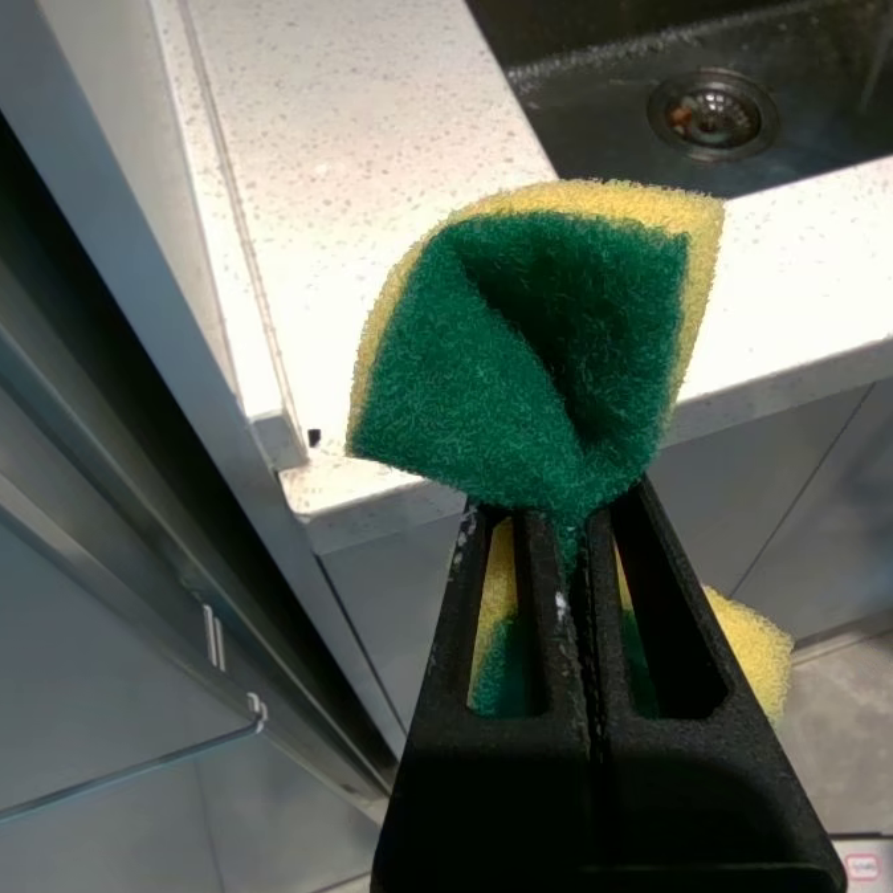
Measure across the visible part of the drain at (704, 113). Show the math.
True span ~ 11.7 cm
Edges: (649, 113), (778, 113)
Span in the image = 778 - 649 = 129 px
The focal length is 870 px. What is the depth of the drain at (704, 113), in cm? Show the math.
Distance from the camera = focal length * true span / span in the image = 870 * 11.7 / 129 = 78.9 cm
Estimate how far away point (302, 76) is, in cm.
45.1
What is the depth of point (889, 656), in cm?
119.4
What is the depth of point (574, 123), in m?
0.78
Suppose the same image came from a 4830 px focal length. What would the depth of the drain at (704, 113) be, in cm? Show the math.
Distance from the camera = focal length * true span / span in the image = 4830 * 11.7 / 129 = 438.1 cm
